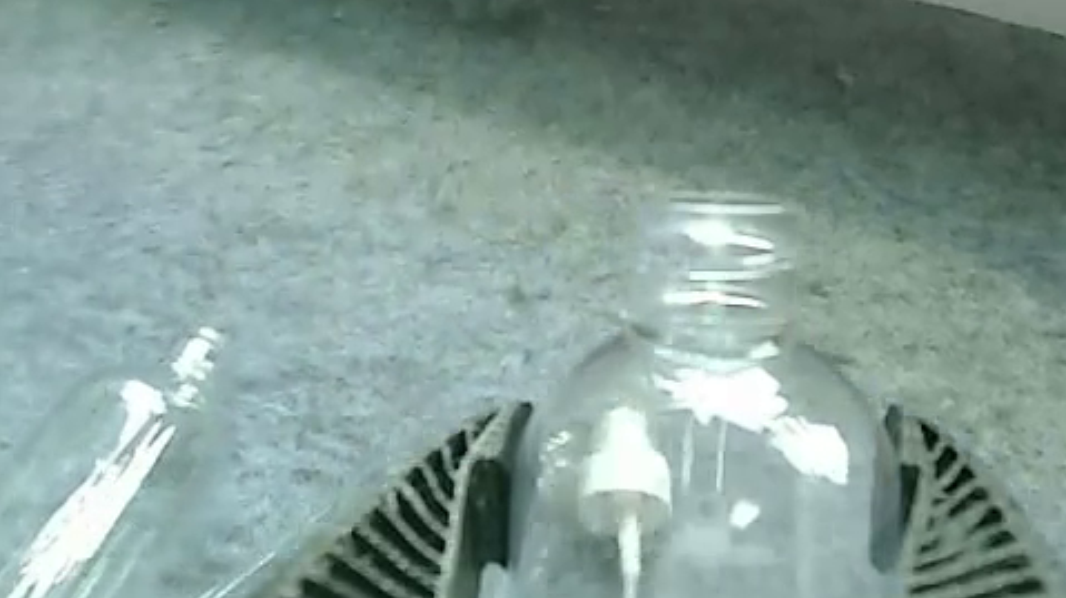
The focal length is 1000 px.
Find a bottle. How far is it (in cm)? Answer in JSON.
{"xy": [704, 521], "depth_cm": 10.7}
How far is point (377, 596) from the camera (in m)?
0.092
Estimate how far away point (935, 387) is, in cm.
28.4
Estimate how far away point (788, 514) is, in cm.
10.7
